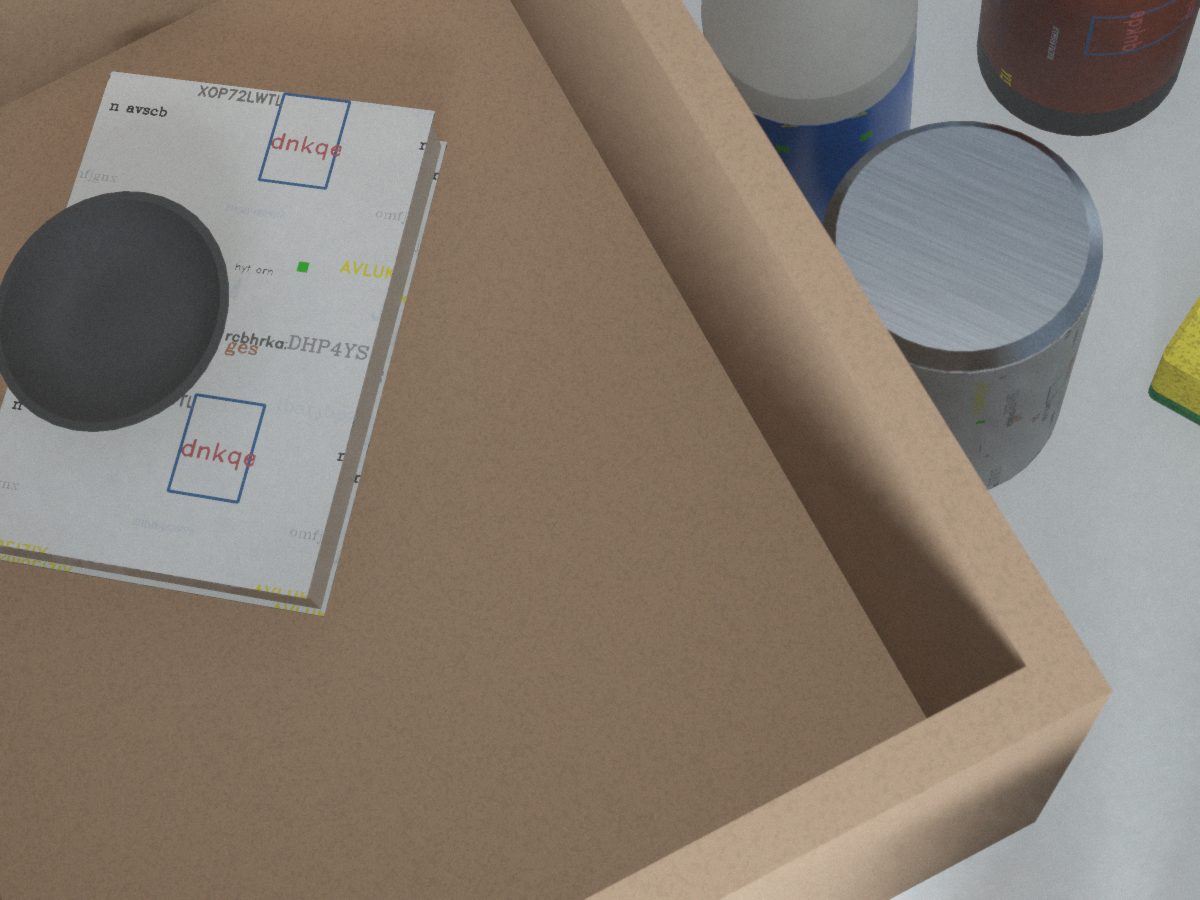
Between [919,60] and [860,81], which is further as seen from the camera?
[919,60]

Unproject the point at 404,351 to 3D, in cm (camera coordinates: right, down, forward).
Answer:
(-6.5, -3.3, 62.6)

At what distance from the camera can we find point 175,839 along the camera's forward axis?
578 millimetres

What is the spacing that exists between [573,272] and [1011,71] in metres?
0.156

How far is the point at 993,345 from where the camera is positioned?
48.8 cm

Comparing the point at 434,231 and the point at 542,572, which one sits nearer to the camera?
the point at 542,572

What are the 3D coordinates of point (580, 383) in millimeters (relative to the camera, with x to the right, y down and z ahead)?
(-6, -22, 614)

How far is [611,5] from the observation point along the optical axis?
483 millimetres

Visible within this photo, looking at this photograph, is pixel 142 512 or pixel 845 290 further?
pixel 142 512

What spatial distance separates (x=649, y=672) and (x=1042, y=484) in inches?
5.33

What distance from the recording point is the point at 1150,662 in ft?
1.852

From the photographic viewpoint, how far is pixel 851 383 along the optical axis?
427mm

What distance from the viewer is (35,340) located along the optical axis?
1.999 feet

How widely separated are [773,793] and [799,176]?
18.5 cm

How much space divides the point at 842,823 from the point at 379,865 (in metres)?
0.217

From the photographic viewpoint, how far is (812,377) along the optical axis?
18.48 inches

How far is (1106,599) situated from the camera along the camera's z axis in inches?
22.54
